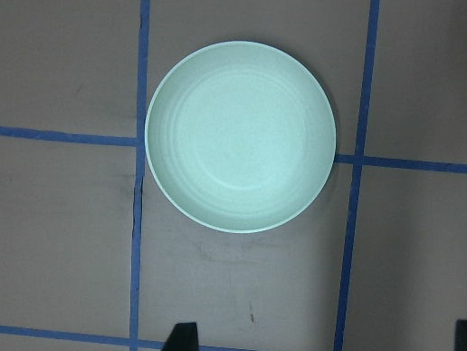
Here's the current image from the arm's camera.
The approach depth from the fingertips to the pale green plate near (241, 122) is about 0.308 meters.
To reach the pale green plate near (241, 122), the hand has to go left.
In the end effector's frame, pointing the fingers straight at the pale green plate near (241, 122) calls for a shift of 0.067 meters left and 0.089 meters up.
